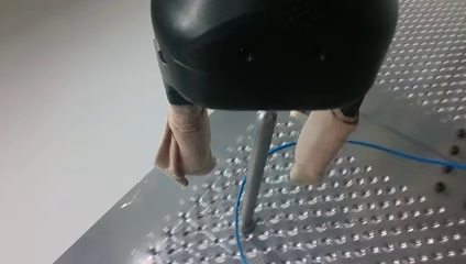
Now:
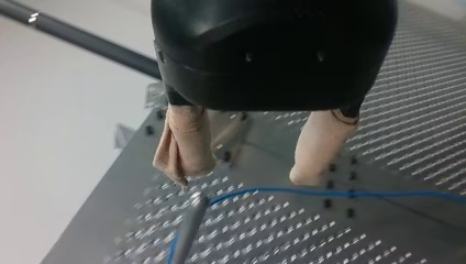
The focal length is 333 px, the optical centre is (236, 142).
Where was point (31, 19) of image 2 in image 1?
out of view
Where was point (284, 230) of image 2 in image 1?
[360, 194]
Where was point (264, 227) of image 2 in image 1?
[338, 186]
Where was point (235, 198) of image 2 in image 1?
hidden
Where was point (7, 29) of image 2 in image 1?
out of view
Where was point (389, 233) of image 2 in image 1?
out of view
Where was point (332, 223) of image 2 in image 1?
[423, 200]
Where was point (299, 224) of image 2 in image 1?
[381, 193]
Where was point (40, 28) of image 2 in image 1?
out of view
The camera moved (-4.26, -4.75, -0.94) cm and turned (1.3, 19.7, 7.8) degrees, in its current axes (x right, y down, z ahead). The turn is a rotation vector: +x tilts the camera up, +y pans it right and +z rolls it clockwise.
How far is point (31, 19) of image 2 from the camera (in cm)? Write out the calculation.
In image 1: out of view, so can't triangulate
Depth ≈ 53.5 cm
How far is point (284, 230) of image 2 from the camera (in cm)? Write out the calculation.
In image 1: (360, 194)
Lens distortion: small
With the camera's turn undone = (360, 194) rotated by (-1.3, -19.7, -7.8) degrees = (247, 189)
Disparity in y = 189 - 230 = -41 px
Pixels from centre = 189 - 142 = 47 px
Depth = (focal length * move down - pixels from centre * move ahead) / disparity = (333 * (-4.75) - 47 * (-0.94)) / (-41) = (-1581.75 - (-44.18)) / (-41) = -1537.57 / (-41) = 37.5 cm
